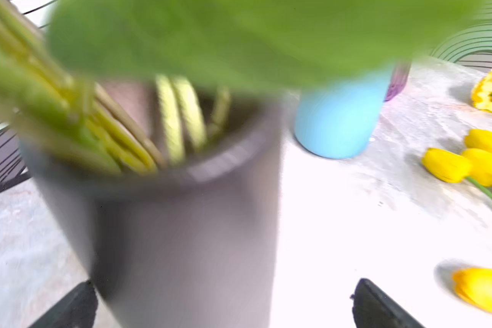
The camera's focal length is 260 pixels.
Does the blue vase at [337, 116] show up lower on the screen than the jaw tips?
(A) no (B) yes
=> (A) no
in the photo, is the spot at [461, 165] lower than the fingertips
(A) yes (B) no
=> (B) no
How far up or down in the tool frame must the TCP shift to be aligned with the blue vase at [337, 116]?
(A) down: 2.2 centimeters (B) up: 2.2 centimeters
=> (A) down: 2.2 centimeters
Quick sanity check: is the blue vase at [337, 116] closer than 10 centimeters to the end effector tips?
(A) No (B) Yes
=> (A) No
